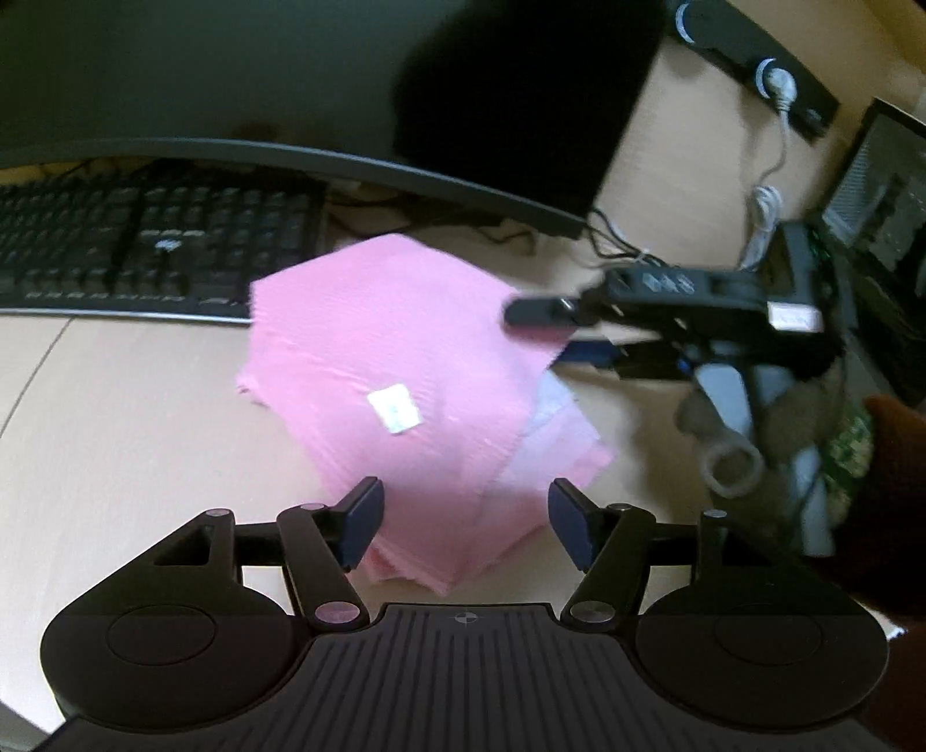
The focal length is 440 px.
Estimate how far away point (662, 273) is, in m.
0.183
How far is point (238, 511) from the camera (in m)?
0.185
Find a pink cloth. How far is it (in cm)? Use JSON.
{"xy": [370, 370], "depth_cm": 18.6}
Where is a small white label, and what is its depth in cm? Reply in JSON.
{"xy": [395, 409], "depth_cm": 17.9}
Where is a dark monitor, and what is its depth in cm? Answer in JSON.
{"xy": [231, 76], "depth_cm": 19.2}
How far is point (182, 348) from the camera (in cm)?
23.1
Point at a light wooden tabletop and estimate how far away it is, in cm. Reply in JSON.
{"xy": [116, 417], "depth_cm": 18.6}
